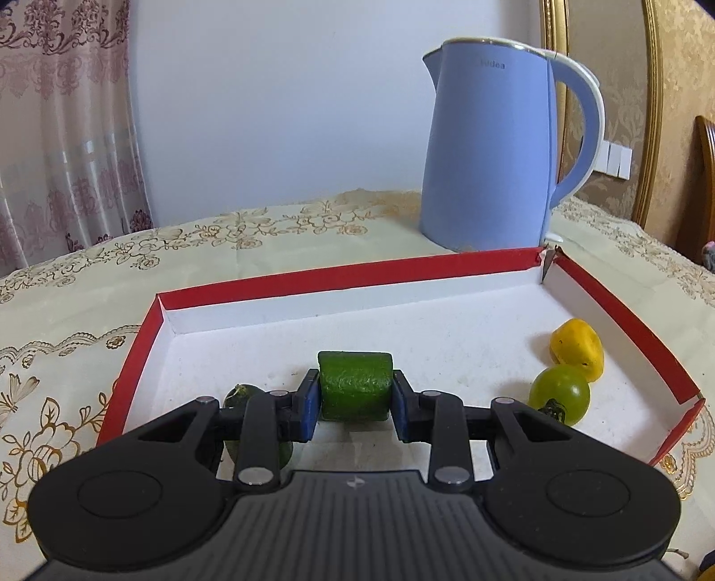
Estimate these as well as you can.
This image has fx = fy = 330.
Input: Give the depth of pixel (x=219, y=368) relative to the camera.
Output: Roughly 19.0 centimeters.
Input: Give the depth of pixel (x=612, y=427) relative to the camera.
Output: Roughly 14.1 centimeters.
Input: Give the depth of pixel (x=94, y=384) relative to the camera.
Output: Roughly 17.2 centimeters.
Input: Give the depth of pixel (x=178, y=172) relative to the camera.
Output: Roughly 95.8 centimeters.
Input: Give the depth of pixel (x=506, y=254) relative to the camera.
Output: Roughly 24.9 centimeters.
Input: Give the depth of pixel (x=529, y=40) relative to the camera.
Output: Roughly 58.6 centimeters.
